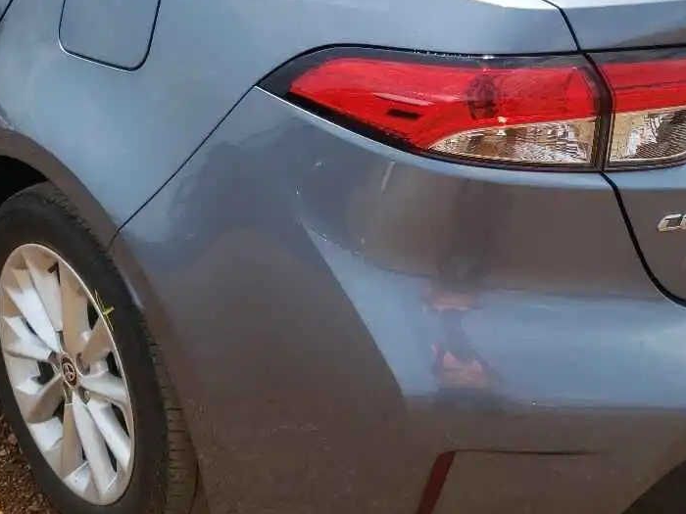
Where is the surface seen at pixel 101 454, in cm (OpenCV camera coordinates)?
(-47, 38, 238)

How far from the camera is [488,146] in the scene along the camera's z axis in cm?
168

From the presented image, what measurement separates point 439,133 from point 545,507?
58cm

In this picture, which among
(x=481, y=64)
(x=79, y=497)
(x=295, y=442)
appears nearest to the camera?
(x=481, y=64)

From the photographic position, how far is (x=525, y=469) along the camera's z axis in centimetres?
179

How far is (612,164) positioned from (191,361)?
76 cm

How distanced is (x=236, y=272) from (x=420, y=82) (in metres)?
0.43

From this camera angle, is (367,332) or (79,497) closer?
(367,332)

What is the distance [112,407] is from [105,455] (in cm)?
11

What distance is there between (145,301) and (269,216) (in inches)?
13.2

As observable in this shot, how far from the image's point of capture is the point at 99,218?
6.83 feet

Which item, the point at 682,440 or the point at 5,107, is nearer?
the point at 682,440

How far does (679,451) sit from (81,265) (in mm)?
1058

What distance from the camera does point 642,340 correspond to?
5.72 ft

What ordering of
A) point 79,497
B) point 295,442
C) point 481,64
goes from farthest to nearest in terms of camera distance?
point 79,497 → point 295,442 → point 481,64

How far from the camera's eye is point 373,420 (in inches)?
71.3

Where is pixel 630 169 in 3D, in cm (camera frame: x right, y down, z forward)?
(40, -12, 170)

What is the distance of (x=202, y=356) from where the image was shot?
78.3 inches

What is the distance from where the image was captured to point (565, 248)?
1.71 meters

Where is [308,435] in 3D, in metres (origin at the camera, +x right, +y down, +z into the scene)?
(-0.05, 0.27, 1.92)

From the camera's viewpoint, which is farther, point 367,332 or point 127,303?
point 127,303

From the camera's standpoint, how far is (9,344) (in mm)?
2574

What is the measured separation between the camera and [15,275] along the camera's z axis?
2.46 meters
